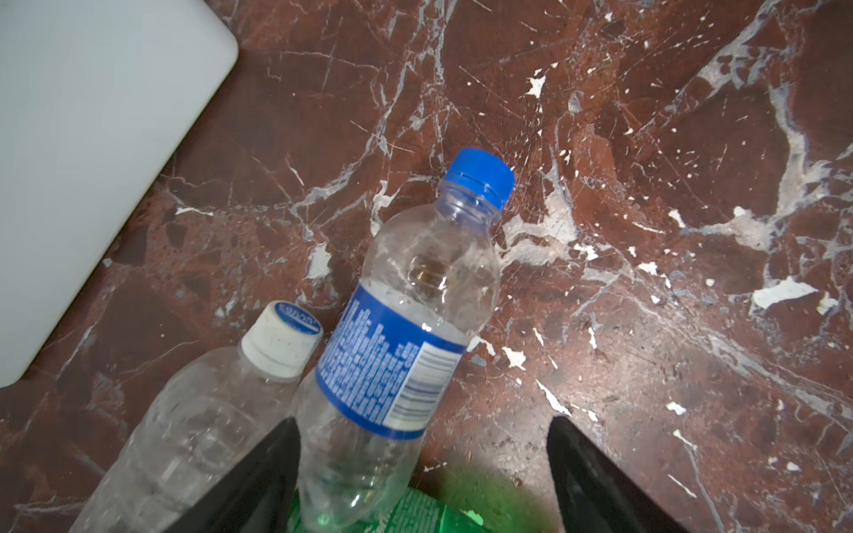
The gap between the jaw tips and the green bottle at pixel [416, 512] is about 7 cm.
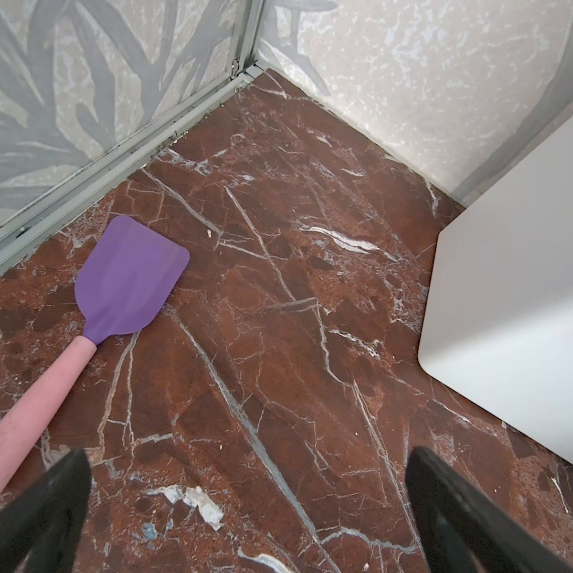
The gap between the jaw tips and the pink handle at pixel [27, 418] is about 17 cm.
